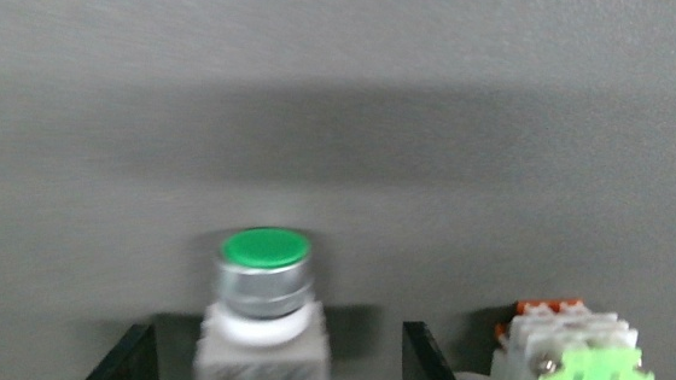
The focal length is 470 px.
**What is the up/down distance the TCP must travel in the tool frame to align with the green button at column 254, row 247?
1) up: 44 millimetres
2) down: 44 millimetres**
1

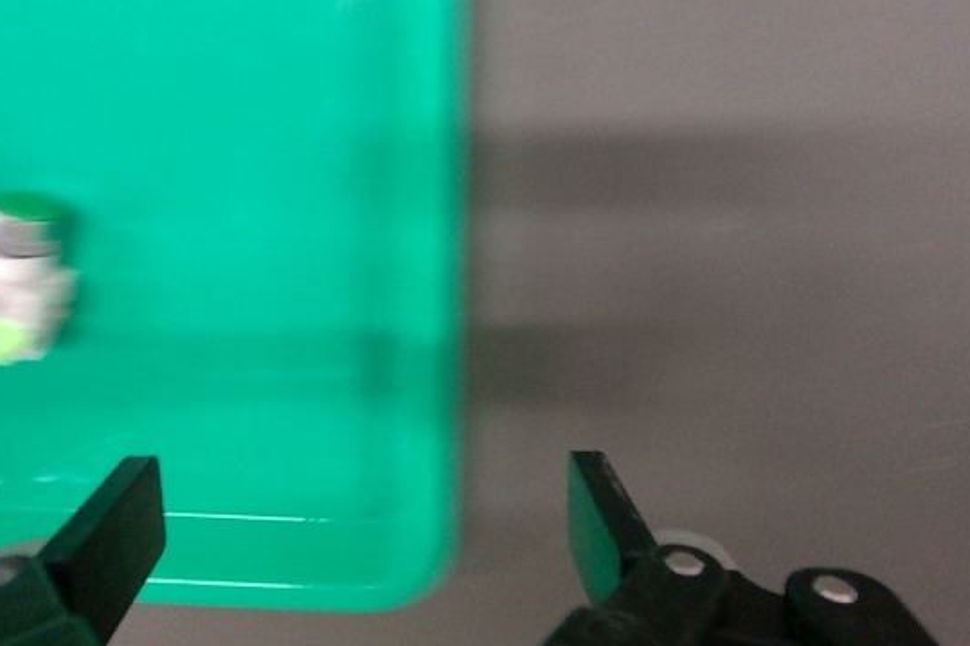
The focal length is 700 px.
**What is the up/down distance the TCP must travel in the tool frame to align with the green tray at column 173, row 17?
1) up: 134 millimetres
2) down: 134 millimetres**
1

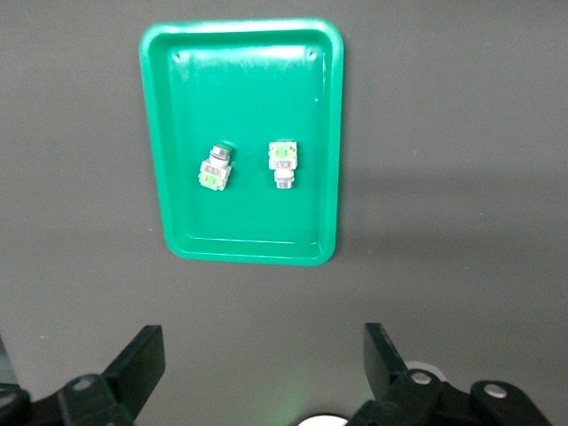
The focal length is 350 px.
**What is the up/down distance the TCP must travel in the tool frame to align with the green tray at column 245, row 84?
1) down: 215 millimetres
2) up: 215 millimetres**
2

